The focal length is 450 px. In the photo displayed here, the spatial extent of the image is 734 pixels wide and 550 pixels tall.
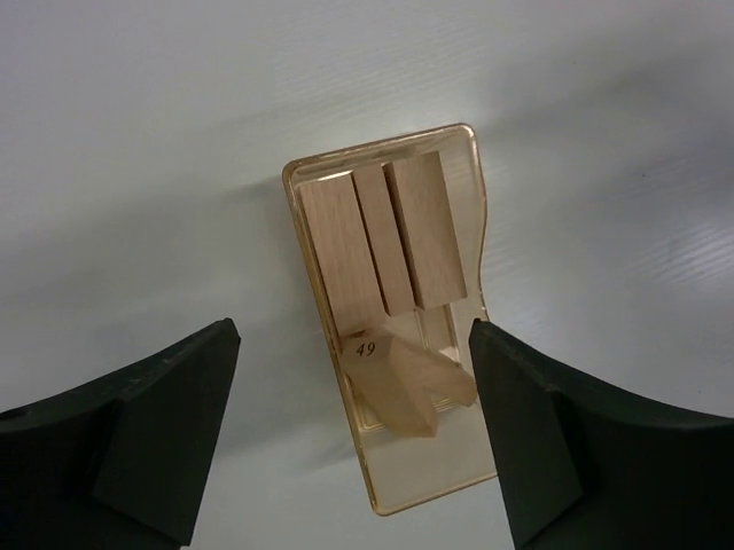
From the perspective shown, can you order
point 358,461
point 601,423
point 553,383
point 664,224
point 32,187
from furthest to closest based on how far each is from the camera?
point 664,224 → point 358,461 → point 32,187 → point 553,383 → point 601,423

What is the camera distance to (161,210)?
21.9 cm

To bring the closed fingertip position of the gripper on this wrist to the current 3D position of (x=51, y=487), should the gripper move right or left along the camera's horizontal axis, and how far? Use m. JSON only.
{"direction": "left", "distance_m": 0.040}

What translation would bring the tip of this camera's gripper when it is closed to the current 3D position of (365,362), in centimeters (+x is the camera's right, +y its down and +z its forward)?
(0.4, 2.0, 5.1)

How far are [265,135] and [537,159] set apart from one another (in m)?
0.151

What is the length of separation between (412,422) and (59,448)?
182 mm

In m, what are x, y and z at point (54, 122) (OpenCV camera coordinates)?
(-0.146, -0.071, 0.204)

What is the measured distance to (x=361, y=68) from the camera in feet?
0.749

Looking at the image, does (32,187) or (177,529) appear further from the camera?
(32,187)

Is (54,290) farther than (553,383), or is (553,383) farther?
(54,290)

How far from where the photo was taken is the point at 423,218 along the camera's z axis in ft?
0.698

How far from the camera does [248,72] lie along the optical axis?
218 millimetres

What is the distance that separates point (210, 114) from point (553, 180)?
0.621ft

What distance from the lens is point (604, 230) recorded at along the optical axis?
10.63 inches

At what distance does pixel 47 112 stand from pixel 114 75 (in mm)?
34

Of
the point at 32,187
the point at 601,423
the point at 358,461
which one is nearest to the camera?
the point at 601,423

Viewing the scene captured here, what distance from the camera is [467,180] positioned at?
0.248 metres

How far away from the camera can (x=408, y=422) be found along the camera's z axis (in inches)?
9.03

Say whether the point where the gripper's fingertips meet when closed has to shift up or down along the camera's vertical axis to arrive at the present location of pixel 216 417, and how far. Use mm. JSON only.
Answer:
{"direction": "down", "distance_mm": 24}

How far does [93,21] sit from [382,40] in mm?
134

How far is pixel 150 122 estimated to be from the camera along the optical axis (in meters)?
0.212

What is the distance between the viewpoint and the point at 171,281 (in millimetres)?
224

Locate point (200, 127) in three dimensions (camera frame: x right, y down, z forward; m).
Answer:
(-0.083, -0.072, 0.217)

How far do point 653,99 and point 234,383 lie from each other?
0.952 ft

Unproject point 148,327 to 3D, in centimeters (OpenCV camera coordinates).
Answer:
(-11.2, 2.6, 22.5)

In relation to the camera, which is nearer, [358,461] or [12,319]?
[12,319]

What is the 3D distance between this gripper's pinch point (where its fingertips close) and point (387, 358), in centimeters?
5.3
